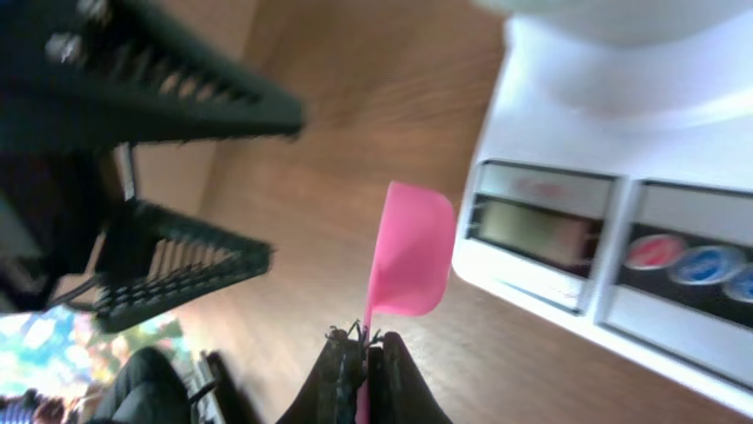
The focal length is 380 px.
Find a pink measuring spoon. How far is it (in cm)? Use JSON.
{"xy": [417, 227], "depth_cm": 11.9}
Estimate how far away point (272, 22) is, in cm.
68.9
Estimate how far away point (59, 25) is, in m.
0.097
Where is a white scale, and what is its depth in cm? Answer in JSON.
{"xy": [605, 227], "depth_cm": 14.5}
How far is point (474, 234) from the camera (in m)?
0.196
